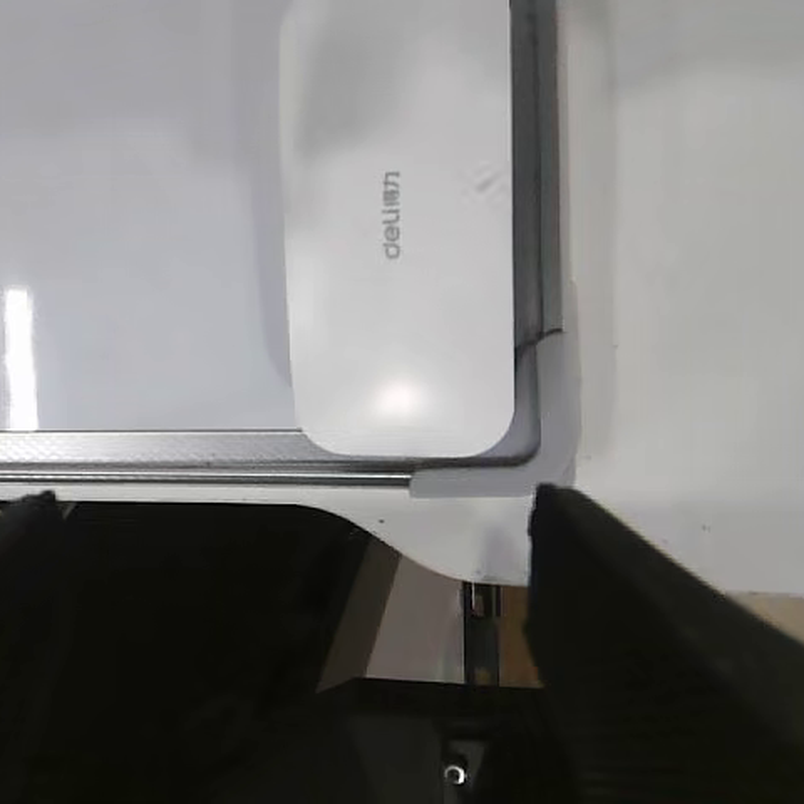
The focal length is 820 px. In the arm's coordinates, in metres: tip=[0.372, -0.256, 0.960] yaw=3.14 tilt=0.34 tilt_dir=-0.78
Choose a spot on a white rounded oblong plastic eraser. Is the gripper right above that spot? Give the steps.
White rounded oblong plastic eraser: at (397, 226)
Going straight down, the gripper lands at: (383, 389)
Error right in the picture ≈ 0.003 m
Error up in the picture ≈ 0.044 m
Picture right, in the arm's axes = (cos(yaw), sin(yaw)) = (cos(3.14), sin(3.14)) = (-1.000, 0.002)
Picture up, in the arm's axes = (-sin(yaw), cos(yaw)) = (-0.002, -1.000)
Move = error right × picture right + error up × picture up = 0.003 × (-1.000, 0.002) + 0.044 × (-0.002, -1.000) = (-0.003, -0.044) m
New position = tip + move = (0.372, -0.256) + (-0.003, -0.044) = (0.369, -0.300) m
Distance to move = √((-0.003)² + (-0.044)²) = 0.044 m
Lined up (within 0.02 m)? 0.044 ≥ 0.02, so no
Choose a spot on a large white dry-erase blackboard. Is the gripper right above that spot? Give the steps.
Large white dry-erase blackboard: at (64, 201)
Going straight down, the gripper lands at: (383, 389)
Error right in the picture ≈ -0.112 m
Error up in the picture ≈ 0.052 m
Picture right, in the arm's axes = (cos(yaw), sin(yaw)) = (cos(3.14), sin(3.14)) = (-1.000, 0.002)
Picture up, in the arm's axes = (-sin(yaw), cos(yaw)) = (-0.002, -1.000)
Move = error right × picture right + error up × picture up = -0.112 × (-1.000, 0.002) + 0.052 × (-0.002, -1.000) = (0.112, -0.052) m
New position = tip + move = (0.372, -0.256) + (0.112, -0.052) = (0.484, -0.308) m
Distance to move = √(0.112² + (-0.052)²) = 0.123 m
Lined up (within 0.02 m)? 0.123 ≥ 0.02, so no
